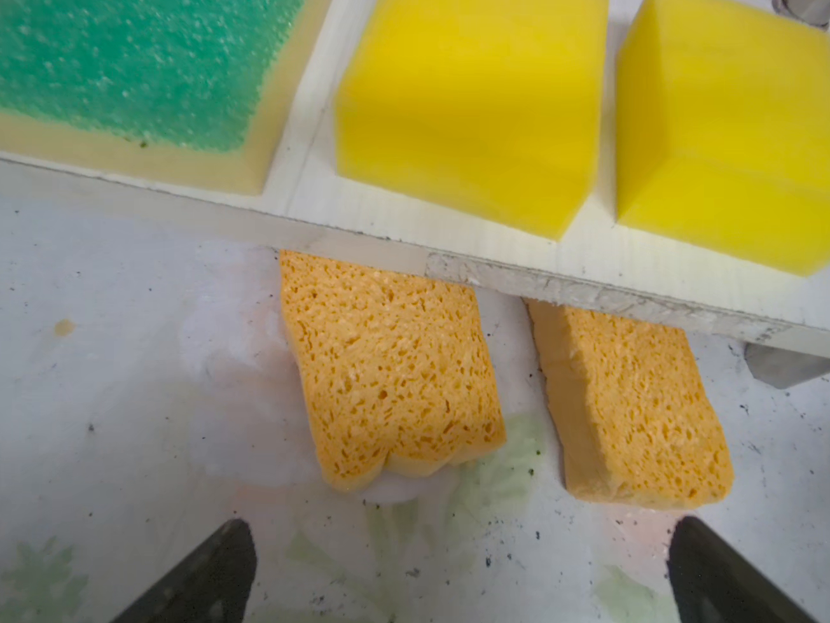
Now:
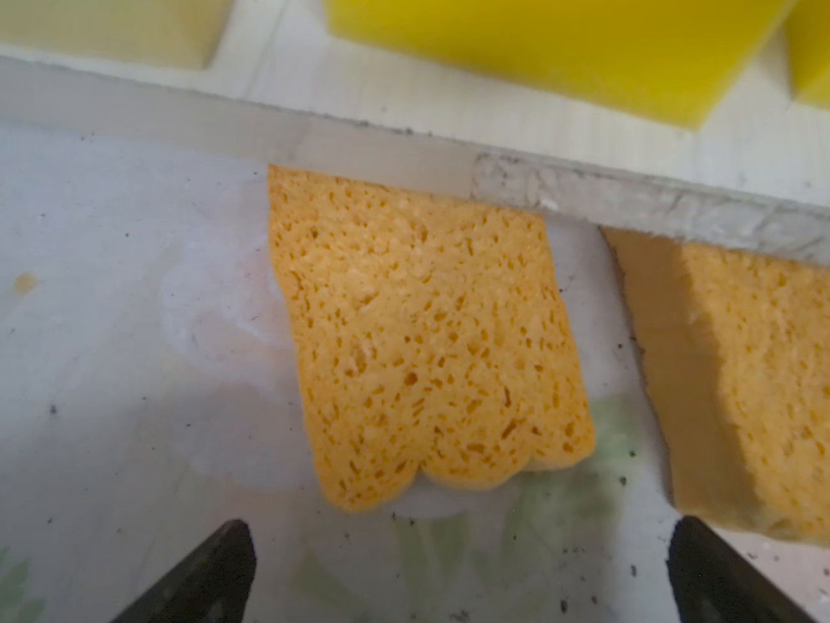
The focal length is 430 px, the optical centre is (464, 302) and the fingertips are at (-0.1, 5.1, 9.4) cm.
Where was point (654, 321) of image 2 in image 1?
[551, 357]
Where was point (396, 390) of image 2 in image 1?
[373, 402]
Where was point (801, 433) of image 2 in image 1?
[637, 428]
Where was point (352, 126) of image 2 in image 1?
[352, 234]
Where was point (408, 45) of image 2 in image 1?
[387, 185]
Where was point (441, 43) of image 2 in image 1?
[408, 186]
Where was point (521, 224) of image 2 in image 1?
[458, 290]
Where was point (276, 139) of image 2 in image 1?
[300, 238]
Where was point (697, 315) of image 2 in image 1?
[574, 352]
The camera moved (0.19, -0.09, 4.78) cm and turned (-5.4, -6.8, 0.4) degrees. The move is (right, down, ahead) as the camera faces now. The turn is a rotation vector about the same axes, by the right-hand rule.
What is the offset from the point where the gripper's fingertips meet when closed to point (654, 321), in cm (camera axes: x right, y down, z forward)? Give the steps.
In image 1: (551, 357)
Lens distortion: small
Corrected for the turn = (551, 357) rotated by (5.4, 6.8, -0.4) degrees = (605, 316)
Parallax in x = 605 - 654 = -49 px
Pixels from centre = 605 - 464 = 141 px
Depth = (focal length × move right - pixels from centre × move ahead) / parallax = (430 × 0.19 - 141 × 4.78) / (-49) = (81.7 - 673.98) / (-49) = -592.28 / (-49) = 12.1 cm
Right of the camera = (x - centre x) × depth / focal length = (654 - 464) × 12.1 / 430 = 5.3 cm
Down from the camera = (y - centre y) × depth / focal length = (321 - 302) × 12.1 / 430 = 0.5 cm
From the fingertips = (right, down, depth) - fingertips = (5.3, 0.5, 12.1) - (-0.1, 5.1, 9.4) = (5.4, -4.6, 2.7) cm
Would the fingertips close on that exact spot? no
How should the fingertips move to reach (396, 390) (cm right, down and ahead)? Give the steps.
In image 1: (373, 402)
Lens distortion: small, but non-square pixels can throw off triangulation
Estimated depth ≈ 8.9 cm
Right of the camera = (x - centre x) × depth / focal length = (396 - 464) × 8.9 / 430 = -1.4 cm
Down from the camera = (y - centre y) × depth / focal length = (390 - 302) × 8.9 / 430 = 1.8 cm
From the fingertips = (right, down, depth) - fingertips = (-1.4, 1.8, 8.9) - (-0.1, 5.1, 9.4) = (-1.3, -3.3, -0.5) cm
Would the fingertips close on that exact spot? no
